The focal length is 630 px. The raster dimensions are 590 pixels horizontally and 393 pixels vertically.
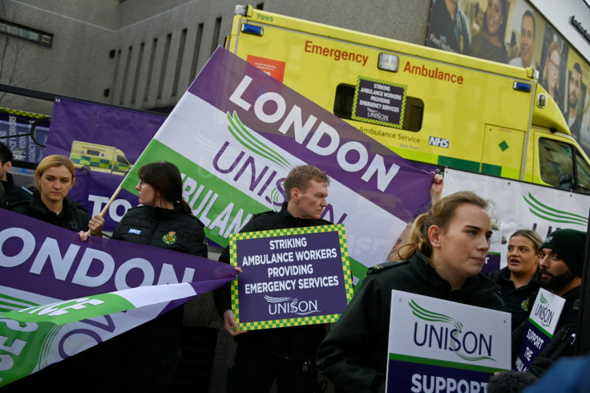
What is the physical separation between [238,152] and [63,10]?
94.6ft

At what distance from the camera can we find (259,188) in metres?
5.12

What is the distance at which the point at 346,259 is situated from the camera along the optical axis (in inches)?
163

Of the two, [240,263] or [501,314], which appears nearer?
[501,314]

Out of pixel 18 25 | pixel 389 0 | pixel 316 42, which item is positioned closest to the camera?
pixel 316 42

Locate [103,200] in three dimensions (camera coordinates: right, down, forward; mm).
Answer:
(-1783, 34, 5836)

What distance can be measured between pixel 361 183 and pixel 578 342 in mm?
3348

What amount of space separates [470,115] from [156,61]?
2332 centimetres

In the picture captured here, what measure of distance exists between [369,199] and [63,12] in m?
29.3

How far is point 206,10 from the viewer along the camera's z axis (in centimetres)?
2569

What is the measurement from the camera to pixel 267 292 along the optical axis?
13.3 feet

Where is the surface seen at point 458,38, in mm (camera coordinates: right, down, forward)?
(4633, -4475, 17688)

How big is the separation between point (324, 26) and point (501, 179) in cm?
288

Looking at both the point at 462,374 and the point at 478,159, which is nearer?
the point at 462,374

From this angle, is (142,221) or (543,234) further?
(543,234)

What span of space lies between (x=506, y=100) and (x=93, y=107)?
499 cm

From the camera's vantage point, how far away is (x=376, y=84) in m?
7.57

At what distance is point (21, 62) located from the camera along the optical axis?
2812cm

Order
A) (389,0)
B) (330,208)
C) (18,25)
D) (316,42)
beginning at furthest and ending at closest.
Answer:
1. (18,25)
2. (389,0)
3. (316,42)
4. (330,208)

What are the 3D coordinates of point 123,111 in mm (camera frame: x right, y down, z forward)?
(-1664, -830, 6086)

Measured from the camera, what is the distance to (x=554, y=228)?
239 inches

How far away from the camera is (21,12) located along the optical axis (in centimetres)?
2850

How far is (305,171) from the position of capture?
13.9 ft
